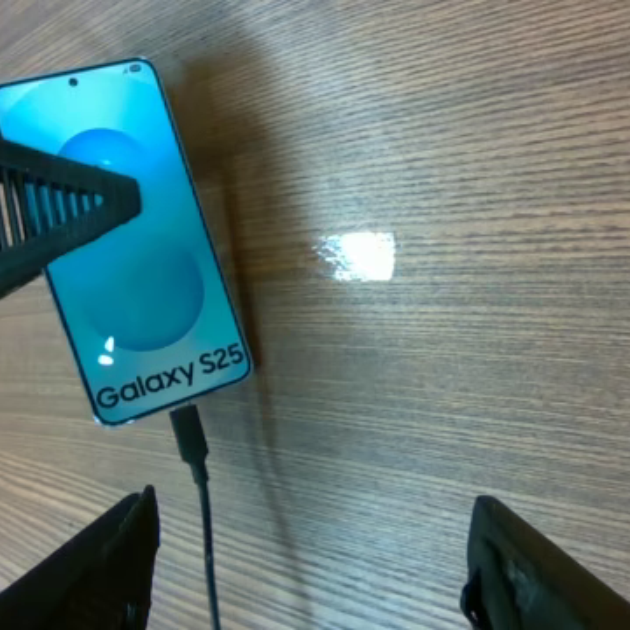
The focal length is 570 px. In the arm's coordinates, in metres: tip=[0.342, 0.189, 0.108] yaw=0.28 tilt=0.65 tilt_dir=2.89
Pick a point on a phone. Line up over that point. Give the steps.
Phone: pixel (137, 286)
Spot straight below the gripper: (503, 382)
Gap right in the image: about -0.140 m
Gap up in the image: about 0.029 m
Image right, in the arm's axes = (cos(yaw), sin(yaw)) = (cos(0.28), sin(0.28)) = (0.961, 0.276)
Image up, in the arm's axes = (-sin(yaw), cos(yaw)) = (-0.276, 0.961)
Move = gap right * image right + gap up * image up = -0.140 * (0.961, 0.276) + 0.029 * (-0.276, 0.961) = (-0.143, -0.011) m
New position = tip + move = (0.342, 0.189) + (-0.143, -0.011) = (0.199, 0.178) m
Length of the move = sqrt((-0.143)^2 + (-0.011)^2) = 0.143 m
Lined up before moving (within 0.02 m)? 0.143 >= 0.02, so no
